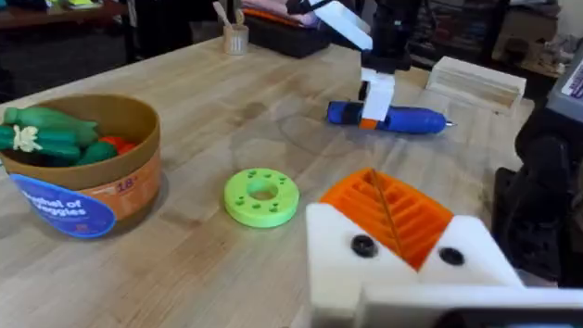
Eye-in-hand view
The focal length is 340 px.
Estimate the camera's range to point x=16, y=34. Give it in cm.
297.3 centimetres
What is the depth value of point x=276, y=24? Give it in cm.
85.8 centimetres
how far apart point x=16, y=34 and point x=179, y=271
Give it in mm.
3745 millimetres
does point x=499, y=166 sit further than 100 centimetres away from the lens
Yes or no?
no
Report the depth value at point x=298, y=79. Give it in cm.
74.3 centimetres
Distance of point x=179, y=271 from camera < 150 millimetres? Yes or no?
no
